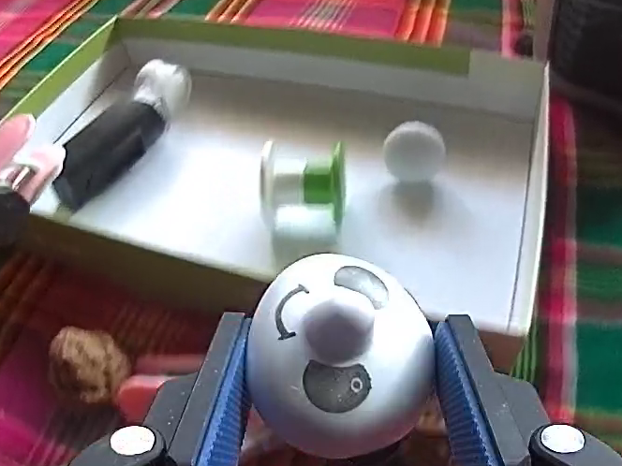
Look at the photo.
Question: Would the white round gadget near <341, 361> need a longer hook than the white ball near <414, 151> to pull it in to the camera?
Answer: no

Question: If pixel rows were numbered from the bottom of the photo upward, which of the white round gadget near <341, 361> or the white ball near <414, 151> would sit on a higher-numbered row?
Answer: the white ball

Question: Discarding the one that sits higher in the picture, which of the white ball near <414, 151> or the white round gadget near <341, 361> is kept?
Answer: the white round gadget

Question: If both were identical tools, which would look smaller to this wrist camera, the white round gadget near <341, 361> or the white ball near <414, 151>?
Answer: the white ball

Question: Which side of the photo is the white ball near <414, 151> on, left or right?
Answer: right

